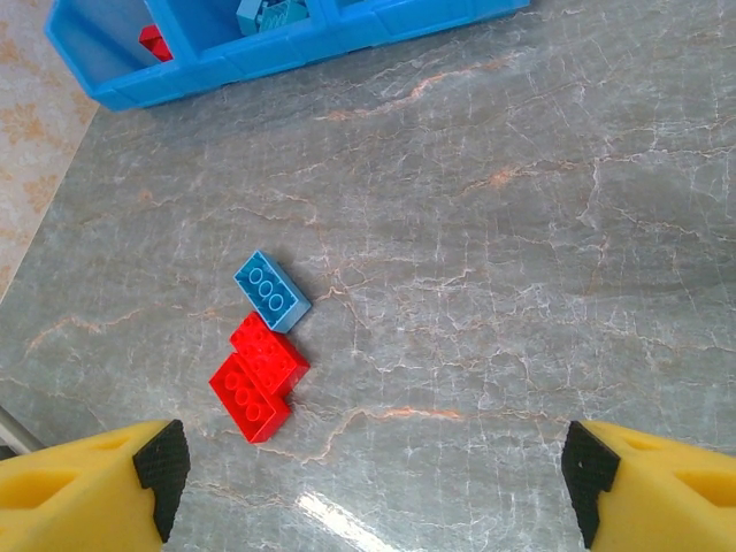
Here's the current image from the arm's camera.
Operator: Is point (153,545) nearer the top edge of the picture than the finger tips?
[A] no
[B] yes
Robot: A
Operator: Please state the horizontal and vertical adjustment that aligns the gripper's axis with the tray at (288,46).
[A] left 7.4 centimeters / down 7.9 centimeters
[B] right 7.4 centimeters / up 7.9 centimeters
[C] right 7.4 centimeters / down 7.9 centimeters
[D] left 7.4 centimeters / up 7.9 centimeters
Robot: D
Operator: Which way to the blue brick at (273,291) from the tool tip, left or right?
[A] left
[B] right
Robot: A
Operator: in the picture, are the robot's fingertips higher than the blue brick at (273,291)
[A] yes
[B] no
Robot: B
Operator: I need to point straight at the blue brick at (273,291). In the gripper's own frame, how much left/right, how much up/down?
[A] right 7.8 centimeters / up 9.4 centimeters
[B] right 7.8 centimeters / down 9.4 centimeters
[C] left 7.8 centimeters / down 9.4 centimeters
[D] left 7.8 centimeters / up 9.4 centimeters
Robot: C
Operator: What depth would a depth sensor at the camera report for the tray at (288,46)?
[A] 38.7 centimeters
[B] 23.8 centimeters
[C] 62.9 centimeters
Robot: A
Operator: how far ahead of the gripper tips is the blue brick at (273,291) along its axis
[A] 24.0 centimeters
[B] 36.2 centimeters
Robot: A
